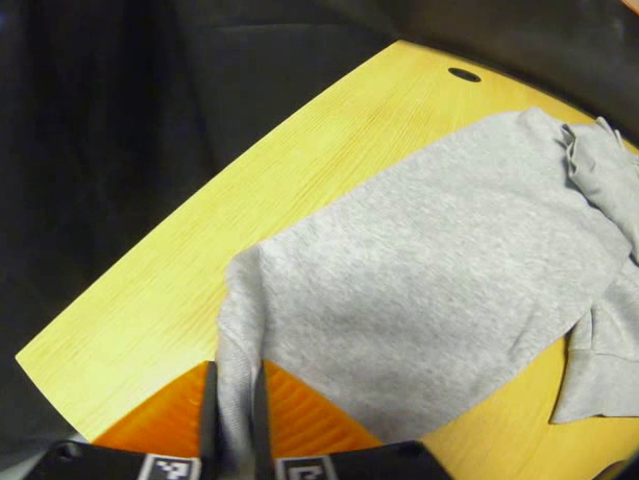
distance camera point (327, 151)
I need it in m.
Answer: Roughly 0.26 meters
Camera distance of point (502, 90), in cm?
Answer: Roughly 42 centimeters
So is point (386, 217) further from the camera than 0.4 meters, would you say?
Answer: No
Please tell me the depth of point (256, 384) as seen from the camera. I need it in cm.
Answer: Roughly 11 centimeters
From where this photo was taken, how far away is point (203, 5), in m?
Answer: Roughly 0.43 meters
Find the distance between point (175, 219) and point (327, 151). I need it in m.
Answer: Roughly 0.13 meters
